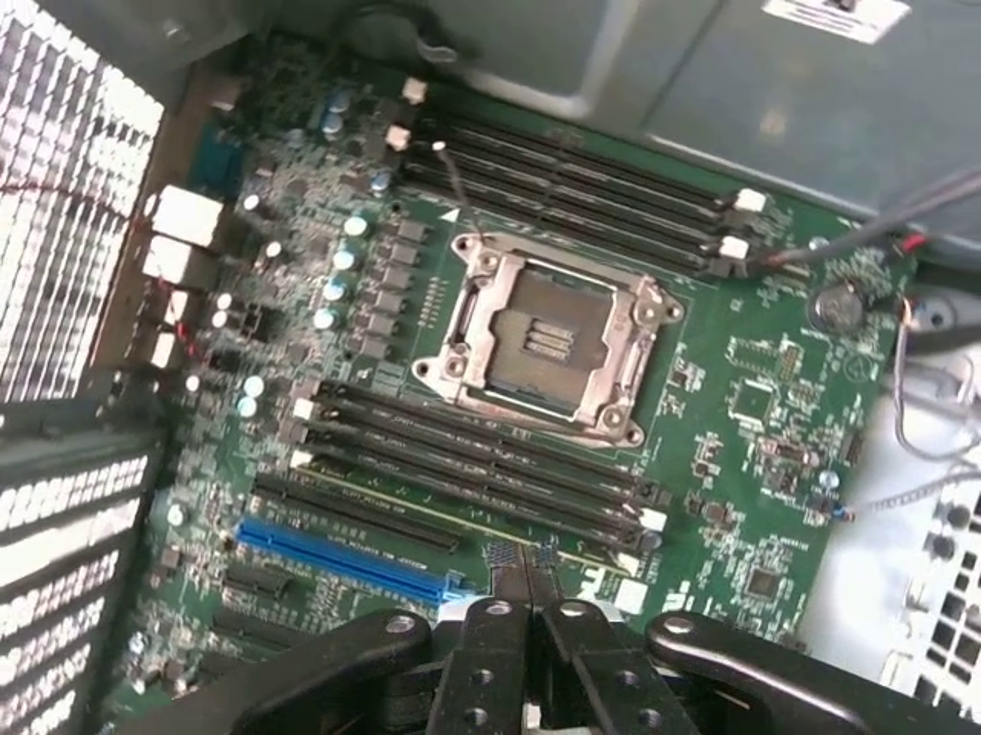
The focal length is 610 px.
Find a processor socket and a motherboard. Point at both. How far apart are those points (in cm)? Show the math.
Processor socket: at (554, 328), depth ≈ 25.8 cm
Motherboard: at (485, 328), depth ≈ 25.3 cm
Difference in the image plane ≈ 2.9 cm
Depth difference = 25.8 − 25.3 = 0.5 cm
Total distance = √(difference in the image plane² + depth difference²) = √(2.9² + 0.5²) = 2.9 cm
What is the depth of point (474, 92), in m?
0.258
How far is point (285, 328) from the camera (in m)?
0.259
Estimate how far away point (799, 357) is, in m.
0.260
